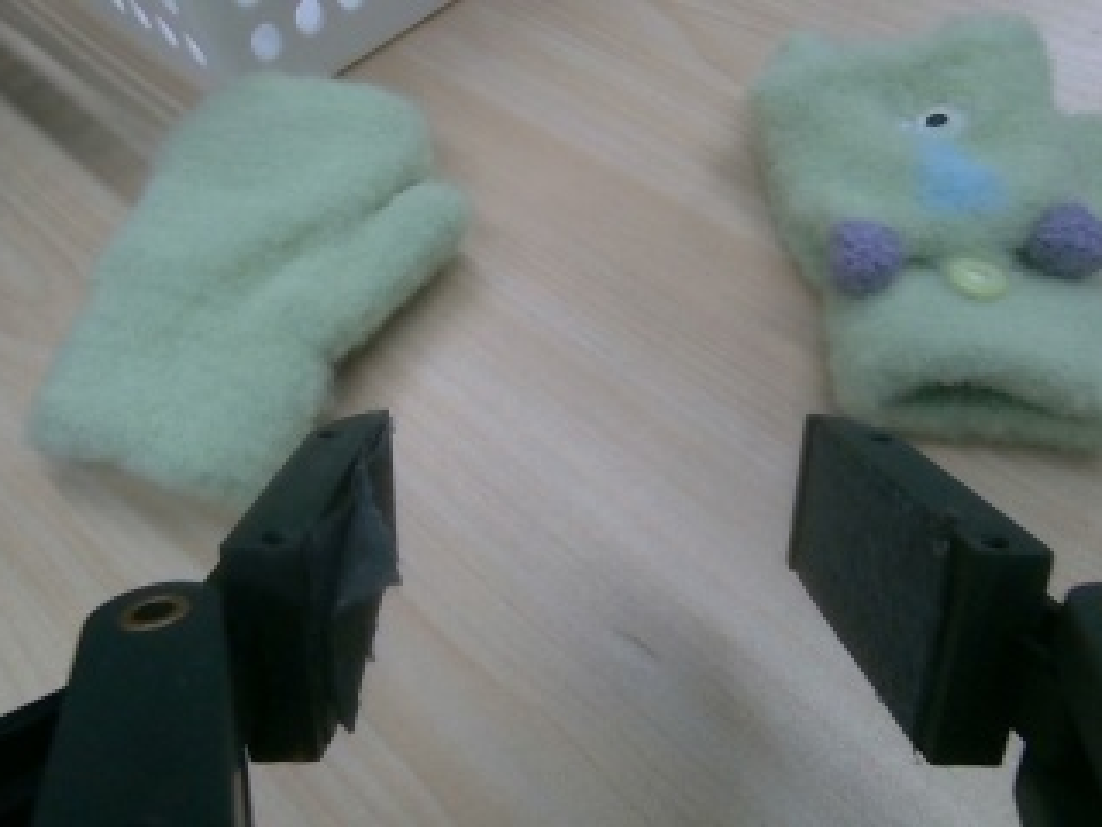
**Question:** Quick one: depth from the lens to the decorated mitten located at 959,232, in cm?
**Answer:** Looks like 15.6 cm.

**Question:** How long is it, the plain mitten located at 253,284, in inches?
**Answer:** Around 4.3 in, longest side.

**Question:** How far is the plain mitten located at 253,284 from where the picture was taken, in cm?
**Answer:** It's roughly 15.9 cm from the lens.

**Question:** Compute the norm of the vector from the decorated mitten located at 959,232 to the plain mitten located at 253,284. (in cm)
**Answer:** Around 14.9 cm.

